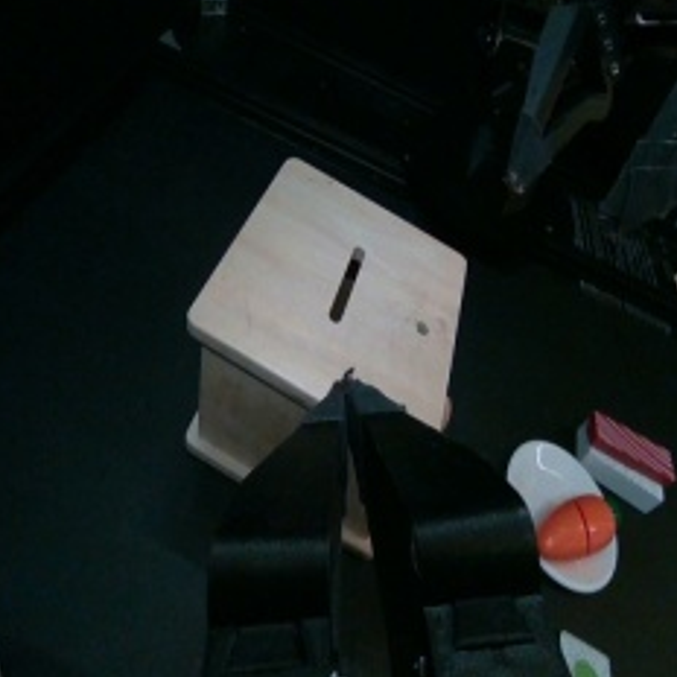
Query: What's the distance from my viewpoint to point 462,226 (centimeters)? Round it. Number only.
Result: 52
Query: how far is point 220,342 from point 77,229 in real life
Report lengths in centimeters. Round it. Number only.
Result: 23
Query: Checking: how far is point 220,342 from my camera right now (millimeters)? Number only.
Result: 245
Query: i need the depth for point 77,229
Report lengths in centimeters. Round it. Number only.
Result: 39
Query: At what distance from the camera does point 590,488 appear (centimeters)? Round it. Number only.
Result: 40
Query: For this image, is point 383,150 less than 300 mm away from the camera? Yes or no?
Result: No
